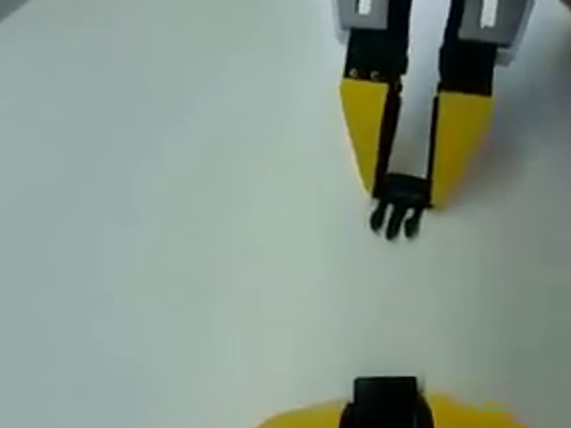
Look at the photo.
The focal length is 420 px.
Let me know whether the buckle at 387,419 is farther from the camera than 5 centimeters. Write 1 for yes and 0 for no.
1
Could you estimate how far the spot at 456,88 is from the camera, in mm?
About 135 millimeters.
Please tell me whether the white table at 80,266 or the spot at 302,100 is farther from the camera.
The spot at 302,100.
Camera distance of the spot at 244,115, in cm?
About 22.8 centimeters.
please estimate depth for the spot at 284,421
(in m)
About 0.093 meters.
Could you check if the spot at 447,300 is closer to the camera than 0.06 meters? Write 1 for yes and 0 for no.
0
